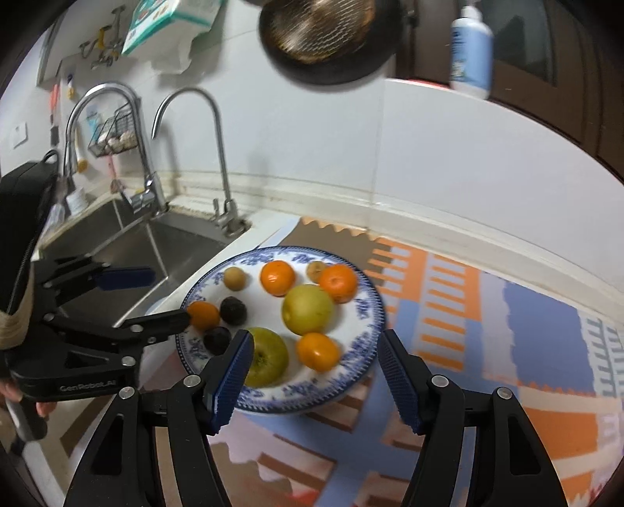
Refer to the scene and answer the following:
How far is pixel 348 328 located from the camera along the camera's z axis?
0.754 ft

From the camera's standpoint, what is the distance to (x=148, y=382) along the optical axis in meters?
0.173

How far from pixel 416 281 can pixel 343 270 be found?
0.111 m

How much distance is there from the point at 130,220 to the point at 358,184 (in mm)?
561

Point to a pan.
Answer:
(324, 39)

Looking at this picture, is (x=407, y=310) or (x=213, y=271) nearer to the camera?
(x=407, y=310)

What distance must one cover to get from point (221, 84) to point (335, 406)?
53.3 centimetres

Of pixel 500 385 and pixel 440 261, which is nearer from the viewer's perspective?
pixel 500 385

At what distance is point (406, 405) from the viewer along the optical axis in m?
0.072

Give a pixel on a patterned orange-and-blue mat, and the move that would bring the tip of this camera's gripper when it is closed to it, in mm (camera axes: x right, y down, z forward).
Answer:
[488,332], offset (201, 38, 93)

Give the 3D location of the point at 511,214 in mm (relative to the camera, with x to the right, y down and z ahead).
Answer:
(296, -82, 269)

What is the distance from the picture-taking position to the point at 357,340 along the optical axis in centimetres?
21.5

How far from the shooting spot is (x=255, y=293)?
10.62 inches

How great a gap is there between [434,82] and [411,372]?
0.407 m

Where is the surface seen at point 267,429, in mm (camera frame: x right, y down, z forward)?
(-38, 126, 155)

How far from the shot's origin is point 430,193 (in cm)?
31.9

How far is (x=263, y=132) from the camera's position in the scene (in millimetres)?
374

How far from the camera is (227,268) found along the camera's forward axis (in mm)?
269

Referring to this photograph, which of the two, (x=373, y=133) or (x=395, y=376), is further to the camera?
(x=373, y=133)
